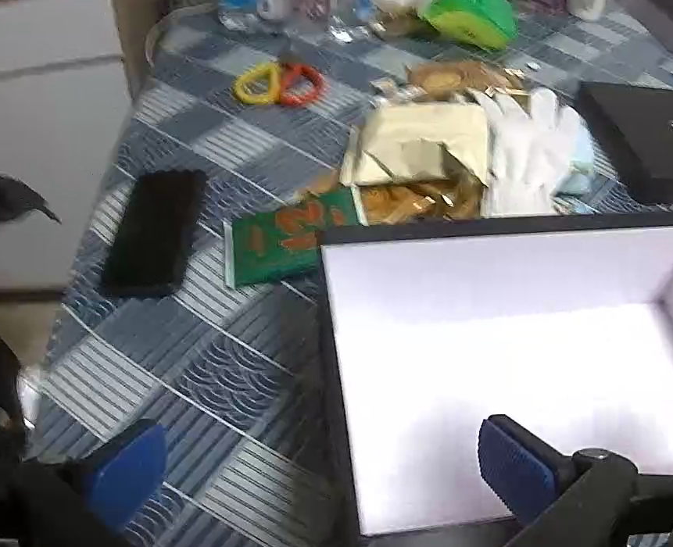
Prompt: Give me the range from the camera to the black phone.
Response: 20.2 inches

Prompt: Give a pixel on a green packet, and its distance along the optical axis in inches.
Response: <288, 238>, 19.1 inches

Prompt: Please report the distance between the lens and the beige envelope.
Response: 19.4 inches

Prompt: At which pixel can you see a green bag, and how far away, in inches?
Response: <467, 4>, 28.9 inches

